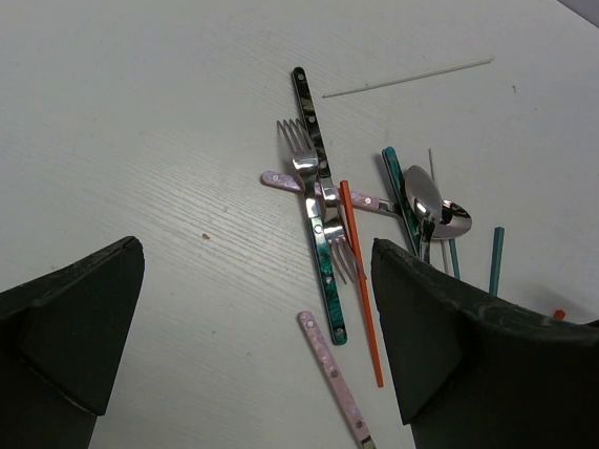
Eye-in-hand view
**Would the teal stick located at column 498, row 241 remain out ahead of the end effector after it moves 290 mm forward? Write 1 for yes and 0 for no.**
0

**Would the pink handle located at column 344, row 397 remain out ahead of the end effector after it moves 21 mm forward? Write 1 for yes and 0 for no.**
0

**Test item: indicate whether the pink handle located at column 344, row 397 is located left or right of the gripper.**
right

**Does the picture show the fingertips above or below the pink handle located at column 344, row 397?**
above

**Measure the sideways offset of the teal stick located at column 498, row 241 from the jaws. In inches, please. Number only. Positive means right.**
+9.6

